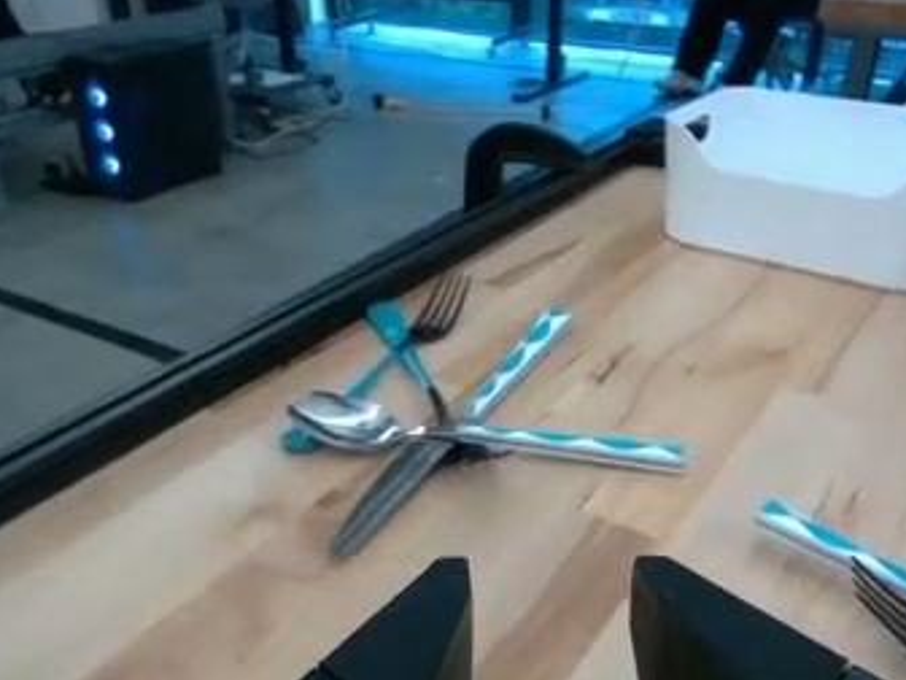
Projected onto the approach axis, the distance from the fingertips to the teal-and-white handle @ x=599, y=449 comes to 10.4 in.
Laterally, the teal-and-white handle @ x=599, y=449 lies away from the gripper tips by 1.8 in right.
Counting only the direction the gripper points, the teal-handled knife @ x=419, y=454 is ahead of the jaw tips by 10.4 in.
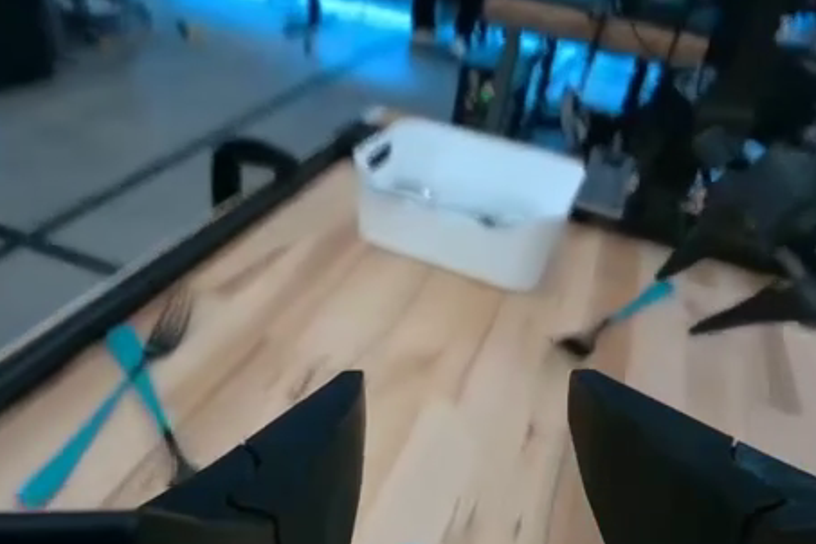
Projected onto the approach axis, the distance from the fingertips to the fork @ x=45, y=481 comes to 6.5 in.
Laterally, the fork @ x=45, y=481 lies away from the gripper tips by 8.4 in left.
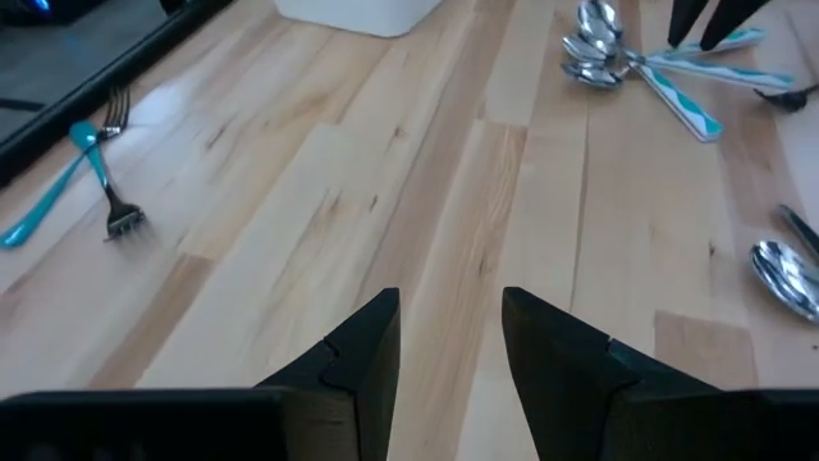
Projected onto the approach axis, the distance from the fingertips to the white bin @ x=374, y=23 comes to 15.3 in.
Laterally, the white bin @ x=374, y=23 lies away from the gripper tips by 2.1 in left.
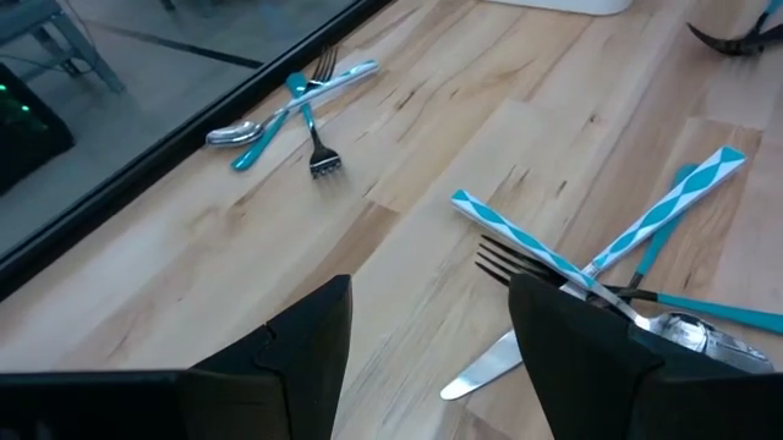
Projected onto the approach axis, the distance from the fingertips to the teal-and-white handle @ x=724, y=163 comes to 5.5 in.
Laterally, the fork @ x=523, y=264 lies away from the gripper tips by 2.6 in right.
